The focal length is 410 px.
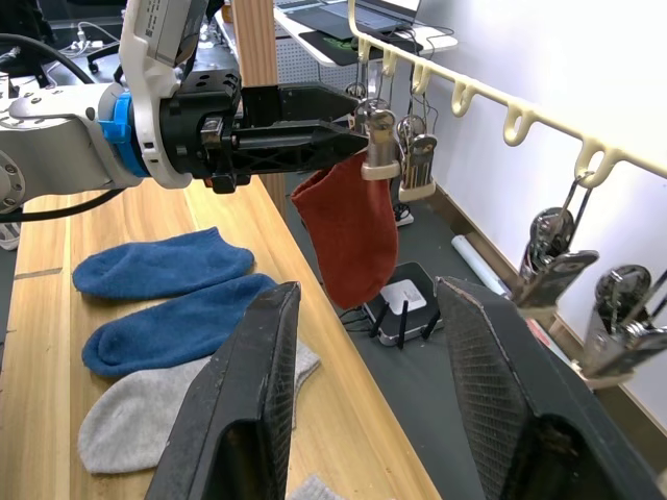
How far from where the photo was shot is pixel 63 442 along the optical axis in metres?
0.313

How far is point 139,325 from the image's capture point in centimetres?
38.1

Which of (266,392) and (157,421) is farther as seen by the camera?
(157,421)

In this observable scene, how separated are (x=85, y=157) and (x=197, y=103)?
0.078 meters

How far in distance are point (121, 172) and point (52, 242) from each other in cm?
30.1

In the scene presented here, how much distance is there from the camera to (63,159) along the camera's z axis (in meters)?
0.235

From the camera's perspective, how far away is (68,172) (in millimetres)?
241

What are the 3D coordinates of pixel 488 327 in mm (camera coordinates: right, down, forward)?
(27, 14, 72)

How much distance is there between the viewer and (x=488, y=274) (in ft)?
4.434

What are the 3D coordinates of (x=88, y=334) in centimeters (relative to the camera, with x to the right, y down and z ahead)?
(-23.5, 8.3, 38.5)

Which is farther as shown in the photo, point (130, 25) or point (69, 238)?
point (69, 238)

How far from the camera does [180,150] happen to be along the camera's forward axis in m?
0.234

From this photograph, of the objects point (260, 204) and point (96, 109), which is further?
point (260, 204)

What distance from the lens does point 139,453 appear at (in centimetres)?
30.4

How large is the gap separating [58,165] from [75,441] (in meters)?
0.217

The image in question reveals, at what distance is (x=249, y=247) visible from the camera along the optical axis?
0.483 m

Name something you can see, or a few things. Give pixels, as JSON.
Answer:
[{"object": "red sock", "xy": [350, 223]}]

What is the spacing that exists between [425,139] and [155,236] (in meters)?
0.363
